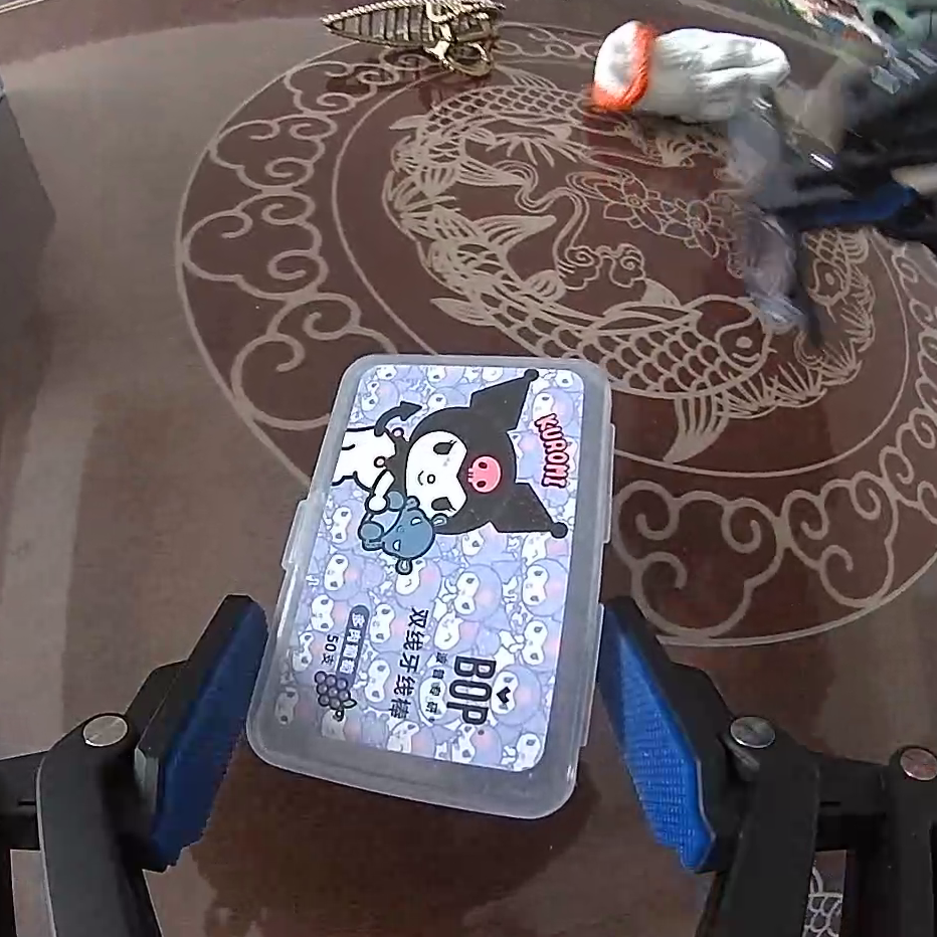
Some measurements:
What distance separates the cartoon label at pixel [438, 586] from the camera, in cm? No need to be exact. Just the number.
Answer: 11
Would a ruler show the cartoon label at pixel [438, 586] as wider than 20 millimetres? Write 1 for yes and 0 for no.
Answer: 1
